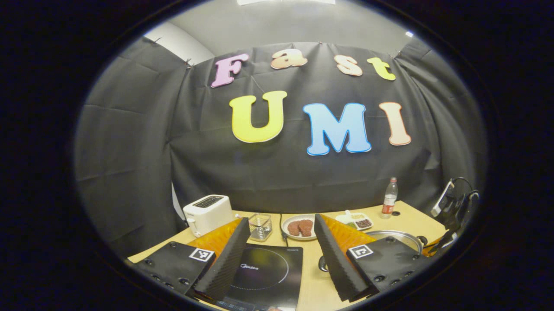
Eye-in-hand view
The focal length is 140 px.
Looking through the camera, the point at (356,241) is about 75 millimetres away.
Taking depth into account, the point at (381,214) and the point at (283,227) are 498 millimetres apart.
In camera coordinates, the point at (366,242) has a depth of 68 millimetres.
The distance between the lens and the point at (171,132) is 818 millimetres.
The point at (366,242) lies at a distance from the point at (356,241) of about 9 millimetres.
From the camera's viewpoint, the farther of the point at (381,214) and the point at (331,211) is the point at (331,211).
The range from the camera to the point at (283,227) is 572 millimetres.
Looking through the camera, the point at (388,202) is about 456 millimetres away.
